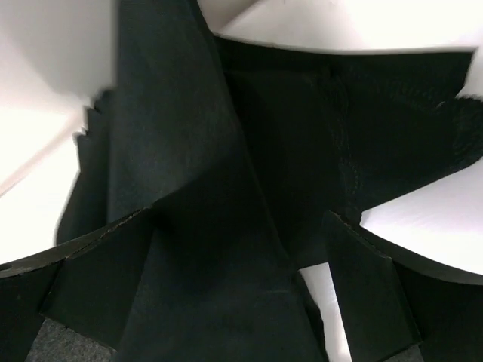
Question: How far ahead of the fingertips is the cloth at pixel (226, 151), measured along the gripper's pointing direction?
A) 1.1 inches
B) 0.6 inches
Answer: A

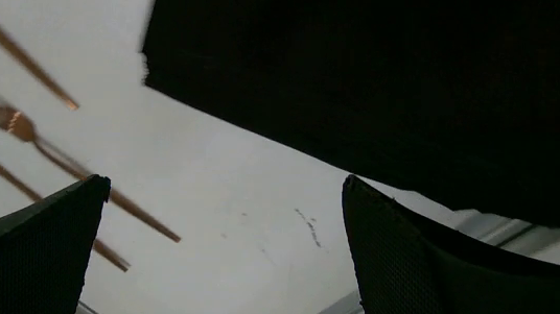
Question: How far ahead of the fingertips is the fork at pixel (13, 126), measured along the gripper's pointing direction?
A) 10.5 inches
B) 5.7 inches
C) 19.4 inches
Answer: B

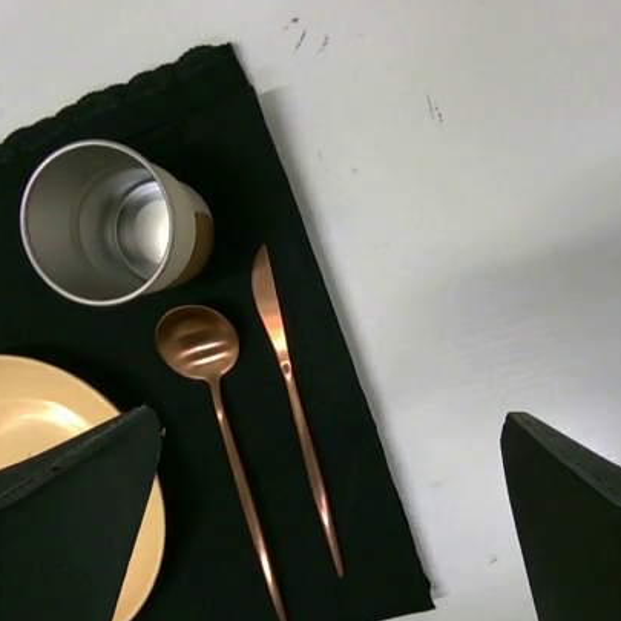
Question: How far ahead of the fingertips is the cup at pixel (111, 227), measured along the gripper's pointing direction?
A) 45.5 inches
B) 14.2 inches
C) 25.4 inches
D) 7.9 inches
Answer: D

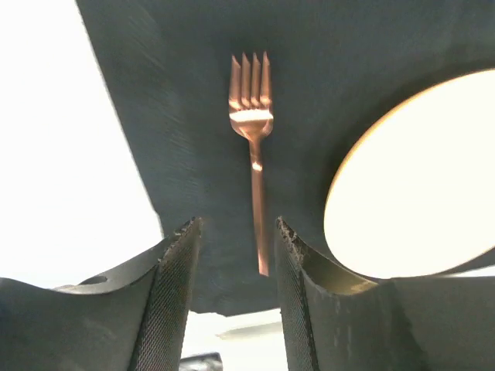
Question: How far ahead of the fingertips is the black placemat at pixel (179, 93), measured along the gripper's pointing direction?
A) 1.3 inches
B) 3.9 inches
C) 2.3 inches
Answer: B

